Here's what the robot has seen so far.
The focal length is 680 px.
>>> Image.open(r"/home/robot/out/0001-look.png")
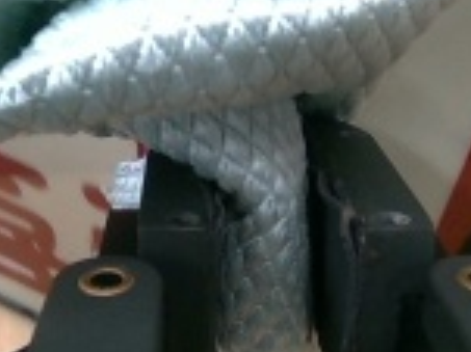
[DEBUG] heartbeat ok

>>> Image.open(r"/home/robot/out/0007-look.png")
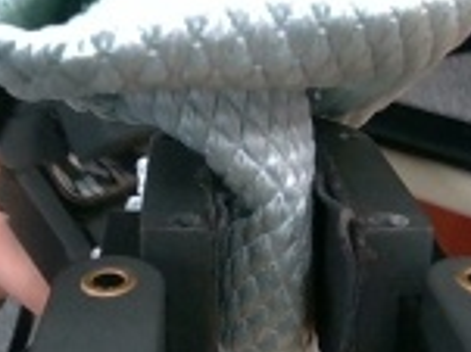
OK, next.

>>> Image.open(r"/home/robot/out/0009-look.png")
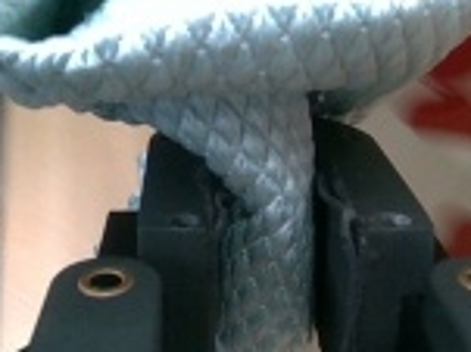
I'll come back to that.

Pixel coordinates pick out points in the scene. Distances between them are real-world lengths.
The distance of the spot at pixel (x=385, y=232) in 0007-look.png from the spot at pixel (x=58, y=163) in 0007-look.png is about 6 in.
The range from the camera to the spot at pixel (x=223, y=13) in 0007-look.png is 3 in.
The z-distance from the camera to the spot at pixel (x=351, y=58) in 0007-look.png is 3 in.
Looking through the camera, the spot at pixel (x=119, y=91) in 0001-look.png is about 3 in away.
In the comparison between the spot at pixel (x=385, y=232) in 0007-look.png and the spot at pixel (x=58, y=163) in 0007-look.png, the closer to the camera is the spot at pixel (x=385, y=232) in 0007-look.png.
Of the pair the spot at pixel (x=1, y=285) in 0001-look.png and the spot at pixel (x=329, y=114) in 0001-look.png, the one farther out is the spot at pixel (x=1, y=285) in 0001-look.png.
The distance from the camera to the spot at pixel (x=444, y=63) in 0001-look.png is 4 in.
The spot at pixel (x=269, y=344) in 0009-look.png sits 4 in from the camera.
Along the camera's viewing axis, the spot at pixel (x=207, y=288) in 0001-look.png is 3 in out.
